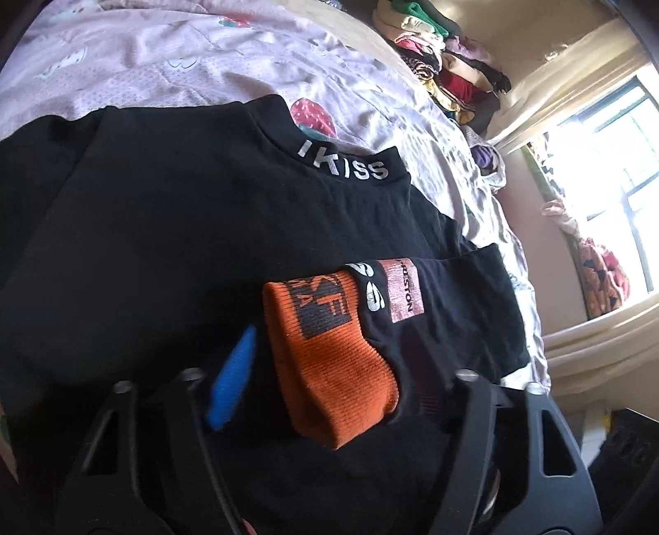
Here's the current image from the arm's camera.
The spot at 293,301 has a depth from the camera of 10 centimetres.
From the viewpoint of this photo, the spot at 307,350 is 9 centimetres away.
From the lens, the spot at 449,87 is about 117 centimetres away.
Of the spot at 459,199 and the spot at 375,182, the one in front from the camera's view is the spot at 375,182.
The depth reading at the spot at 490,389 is 6 centimetres.
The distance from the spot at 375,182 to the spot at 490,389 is 19 centimetres.
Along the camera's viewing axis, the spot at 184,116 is 13 centimetres out.
